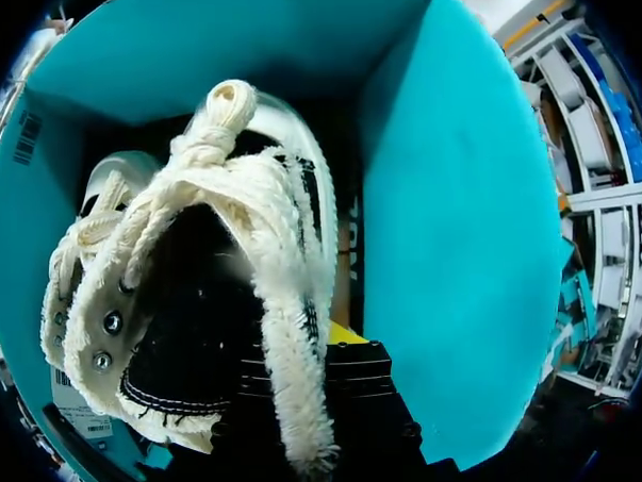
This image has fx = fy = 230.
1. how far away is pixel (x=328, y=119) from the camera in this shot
7 in
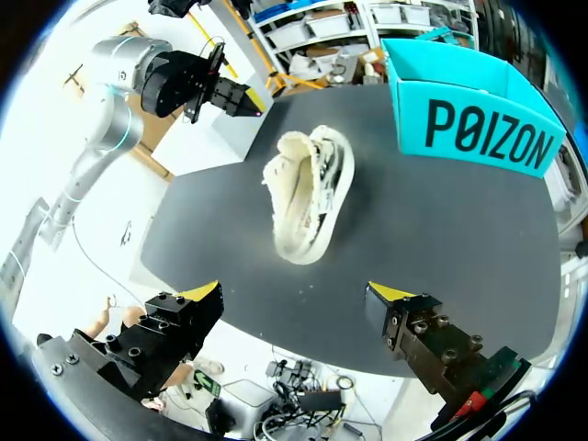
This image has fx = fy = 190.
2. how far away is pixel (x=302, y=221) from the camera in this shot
12 in
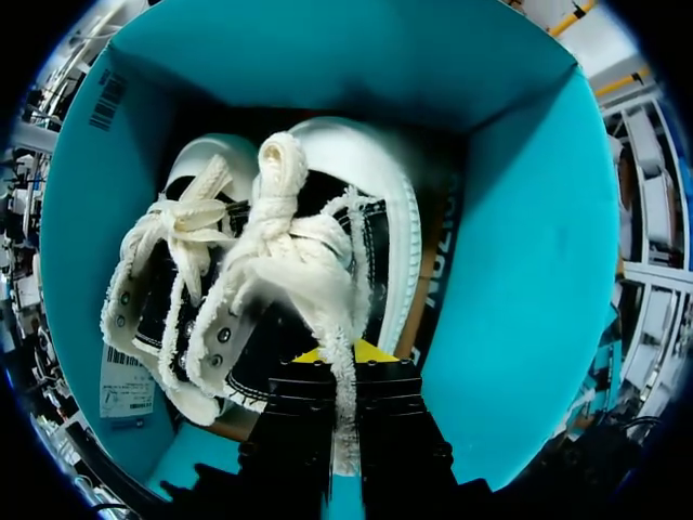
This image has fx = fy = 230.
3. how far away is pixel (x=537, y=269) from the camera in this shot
3 in
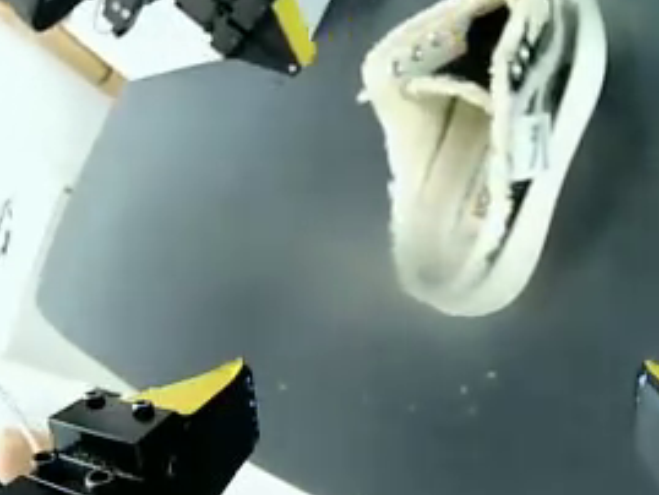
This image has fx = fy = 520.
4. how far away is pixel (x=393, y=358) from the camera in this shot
13 in
